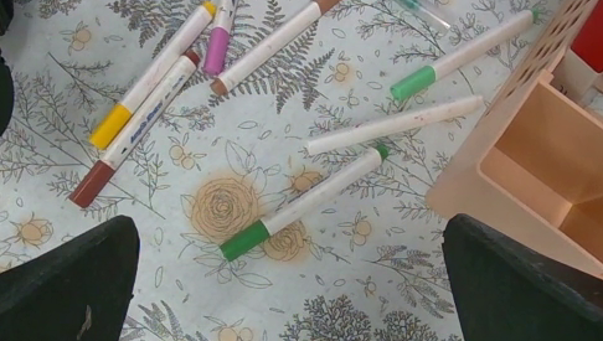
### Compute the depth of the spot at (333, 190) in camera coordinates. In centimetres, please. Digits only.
33.8

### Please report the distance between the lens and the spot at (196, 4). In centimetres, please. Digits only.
37.1

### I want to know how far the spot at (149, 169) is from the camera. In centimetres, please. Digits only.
34.2

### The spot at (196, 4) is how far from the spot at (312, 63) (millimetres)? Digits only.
91

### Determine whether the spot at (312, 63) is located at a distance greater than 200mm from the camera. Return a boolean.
True

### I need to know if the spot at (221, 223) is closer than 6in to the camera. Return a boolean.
False

